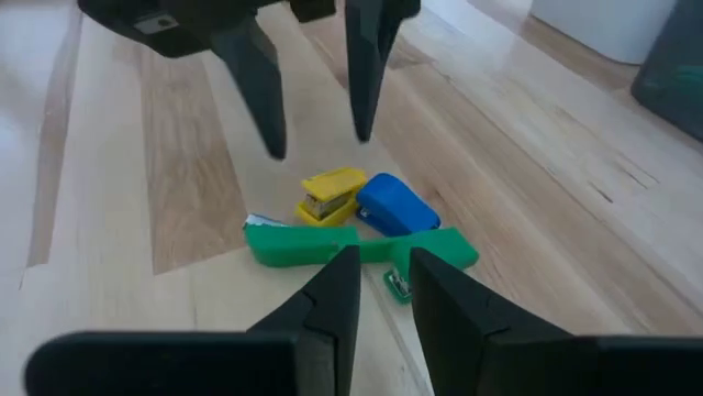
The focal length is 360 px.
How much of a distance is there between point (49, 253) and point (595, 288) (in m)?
0.248

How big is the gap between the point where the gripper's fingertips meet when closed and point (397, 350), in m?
0.051

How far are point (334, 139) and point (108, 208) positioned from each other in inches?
5.01

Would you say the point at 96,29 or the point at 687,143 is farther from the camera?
the point at 96,29

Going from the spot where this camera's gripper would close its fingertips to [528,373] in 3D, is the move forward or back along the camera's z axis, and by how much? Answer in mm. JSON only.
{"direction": "back", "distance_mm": 63}

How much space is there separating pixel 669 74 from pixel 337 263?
0.868 feet

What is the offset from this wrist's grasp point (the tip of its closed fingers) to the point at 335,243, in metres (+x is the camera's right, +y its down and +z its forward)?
(-0.018, 0.000, 0.044)

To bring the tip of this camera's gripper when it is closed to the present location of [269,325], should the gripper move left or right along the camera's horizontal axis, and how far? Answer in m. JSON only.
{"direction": "left", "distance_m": 0.025}

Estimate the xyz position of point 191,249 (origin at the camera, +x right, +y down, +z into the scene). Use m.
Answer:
(-0.075, 0.023, 0.168)

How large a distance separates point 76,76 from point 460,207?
11.27 inches

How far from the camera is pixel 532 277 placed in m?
0.161

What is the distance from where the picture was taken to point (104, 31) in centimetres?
31.0

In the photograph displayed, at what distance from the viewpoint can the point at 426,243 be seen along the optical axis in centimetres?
14.6

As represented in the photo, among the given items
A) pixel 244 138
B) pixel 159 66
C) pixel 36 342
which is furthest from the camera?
pixel 159 66

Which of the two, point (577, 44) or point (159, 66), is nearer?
point (159, 66)

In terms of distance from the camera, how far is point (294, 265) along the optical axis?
15.9 centimetres

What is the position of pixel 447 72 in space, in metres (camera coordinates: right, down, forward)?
(0.072, -0.097, 0.273)

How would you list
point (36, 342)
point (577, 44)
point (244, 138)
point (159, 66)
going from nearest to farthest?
point (36, 342) < point (244, 138) < point (159, 66) < point (577, 44)

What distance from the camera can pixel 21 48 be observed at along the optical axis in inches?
11.29

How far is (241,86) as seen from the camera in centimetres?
15.3

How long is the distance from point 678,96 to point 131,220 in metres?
0.329

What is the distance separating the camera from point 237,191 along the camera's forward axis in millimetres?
191

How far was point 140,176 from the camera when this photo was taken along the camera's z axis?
0.647 feet

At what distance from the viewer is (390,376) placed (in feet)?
0.436

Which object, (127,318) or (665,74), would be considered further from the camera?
(665,74)

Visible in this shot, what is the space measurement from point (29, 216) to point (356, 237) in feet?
0.544

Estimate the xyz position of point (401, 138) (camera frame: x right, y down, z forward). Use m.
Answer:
(0.030, -0.038, 0.222)
